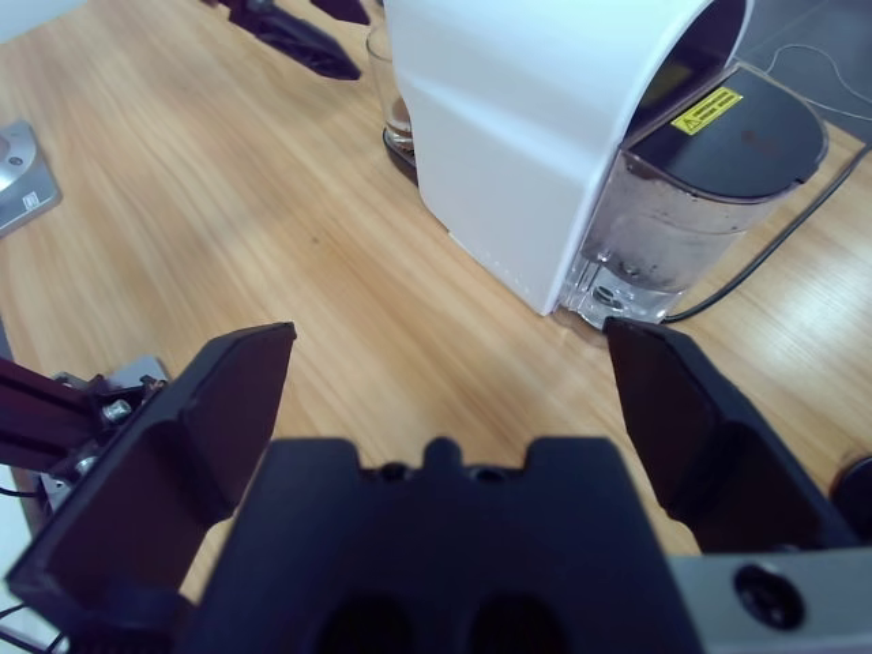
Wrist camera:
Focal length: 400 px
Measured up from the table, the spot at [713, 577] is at 251 mm.
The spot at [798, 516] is 237 mm above the table.
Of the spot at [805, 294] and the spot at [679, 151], the spot at [679, 151] is higher.
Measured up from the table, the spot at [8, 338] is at 0 mm.
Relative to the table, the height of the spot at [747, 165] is 167 mm.
